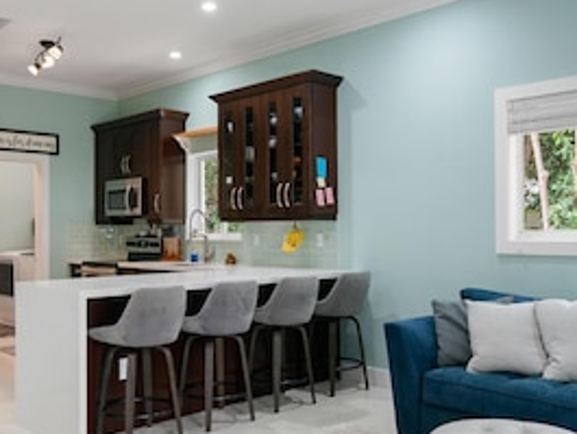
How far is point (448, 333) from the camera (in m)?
3.647
